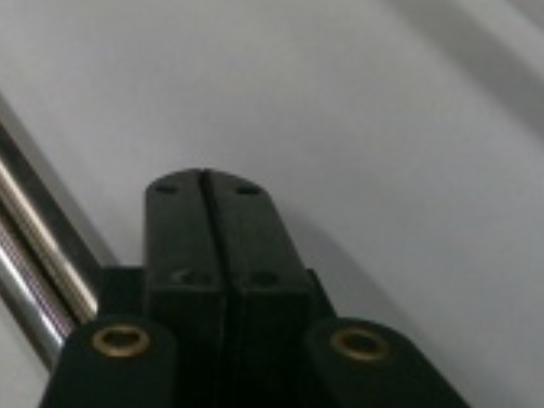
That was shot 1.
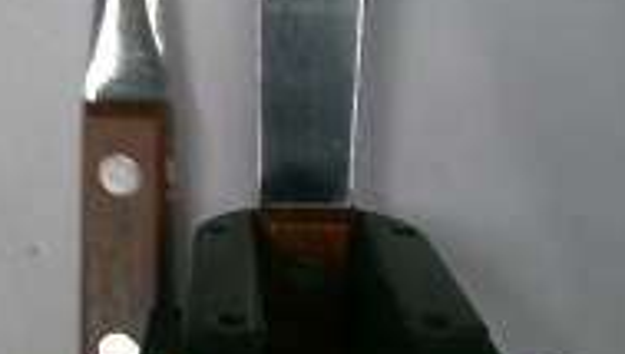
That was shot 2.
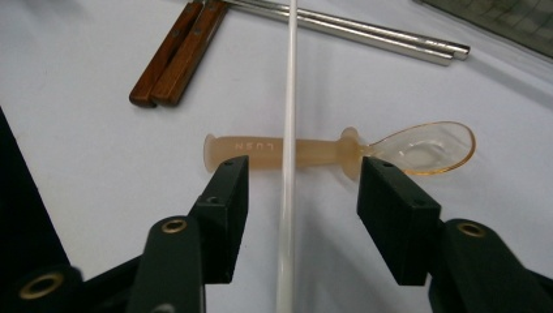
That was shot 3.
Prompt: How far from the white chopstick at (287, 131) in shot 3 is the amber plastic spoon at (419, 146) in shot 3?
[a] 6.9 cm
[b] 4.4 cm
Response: a

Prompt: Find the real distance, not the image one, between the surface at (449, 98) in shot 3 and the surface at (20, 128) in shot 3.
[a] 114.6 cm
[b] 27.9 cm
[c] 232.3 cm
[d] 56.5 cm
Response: b

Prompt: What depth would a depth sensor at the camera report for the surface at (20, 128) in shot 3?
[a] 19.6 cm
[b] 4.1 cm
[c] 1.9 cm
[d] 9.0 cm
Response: a

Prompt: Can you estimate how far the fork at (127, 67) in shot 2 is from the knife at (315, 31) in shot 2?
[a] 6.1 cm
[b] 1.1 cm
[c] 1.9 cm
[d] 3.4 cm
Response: d

